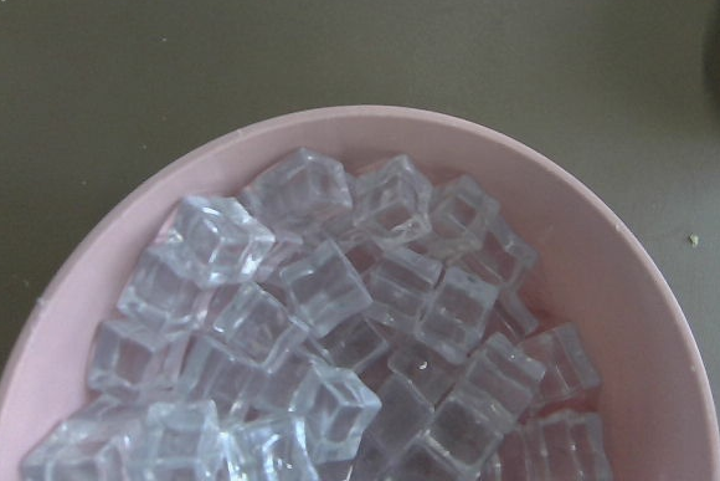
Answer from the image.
Operator: So how far away from us is the ice at (327, 293) in this picture? Reply in plain English.
Robot: Judging by eye, the ice at (327, 293) is 0.203m from the camera.
Operator: The ice at (327, 293) width? Reply in plain English.
Robot: Measured across, the ice at (327, 293) comes to 0.026m.
